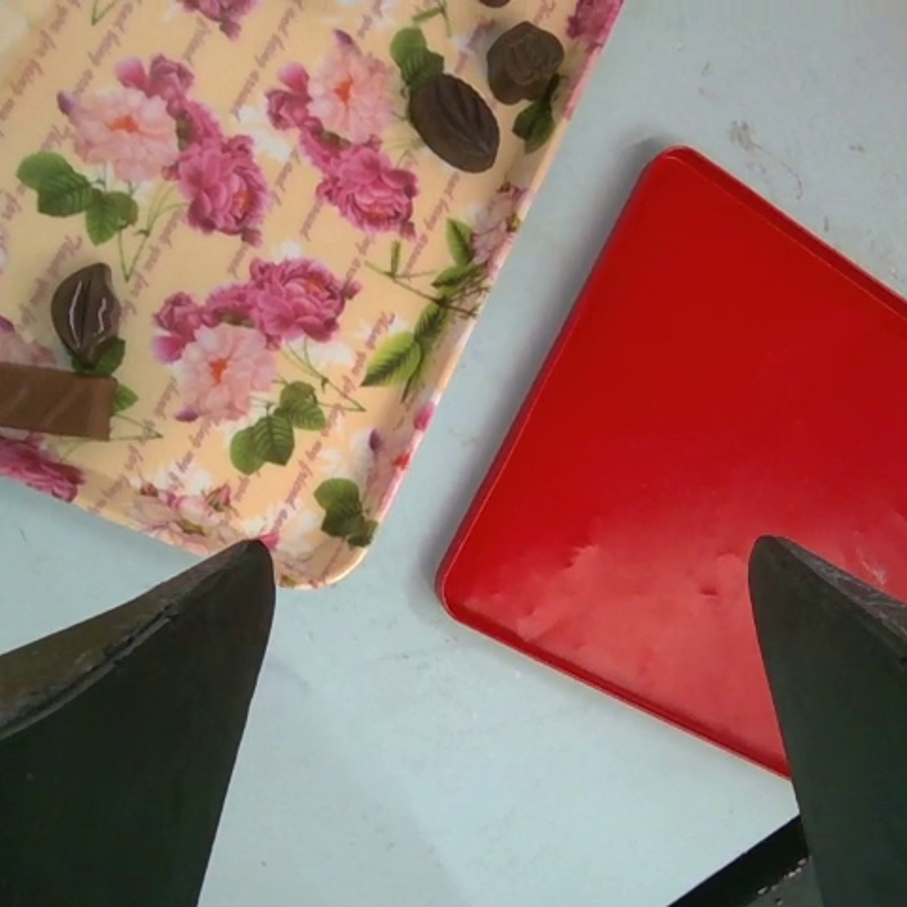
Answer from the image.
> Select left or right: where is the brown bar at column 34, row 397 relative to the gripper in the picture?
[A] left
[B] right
A
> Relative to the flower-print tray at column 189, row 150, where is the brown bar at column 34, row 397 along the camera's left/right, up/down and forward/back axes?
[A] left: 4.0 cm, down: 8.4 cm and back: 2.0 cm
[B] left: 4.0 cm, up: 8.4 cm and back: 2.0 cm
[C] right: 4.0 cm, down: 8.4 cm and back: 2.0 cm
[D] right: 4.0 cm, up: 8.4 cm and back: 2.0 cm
A
